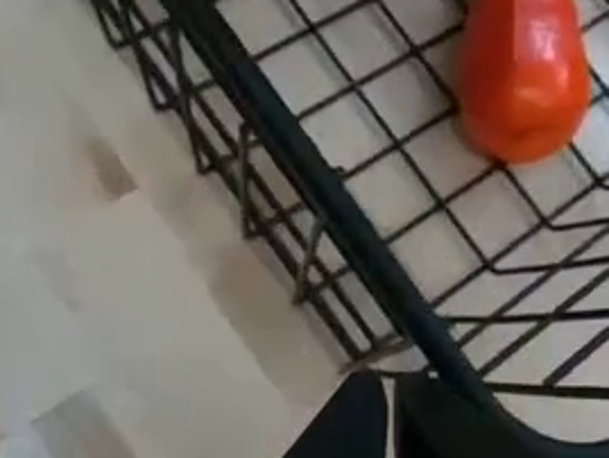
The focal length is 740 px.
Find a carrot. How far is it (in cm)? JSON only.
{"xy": [524, 14], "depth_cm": 23.6}
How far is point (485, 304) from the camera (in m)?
0.248
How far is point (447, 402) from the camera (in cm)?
9.3
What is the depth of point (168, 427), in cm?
21.5
